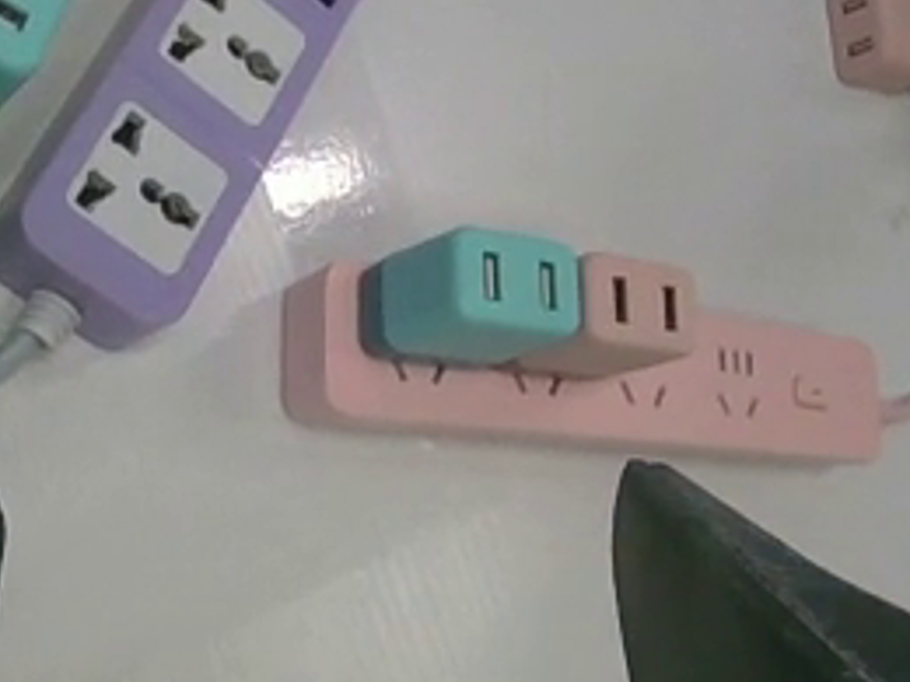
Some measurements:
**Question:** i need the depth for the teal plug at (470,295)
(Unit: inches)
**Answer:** 13.1 in

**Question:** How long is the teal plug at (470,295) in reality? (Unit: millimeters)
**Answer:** 57 mm

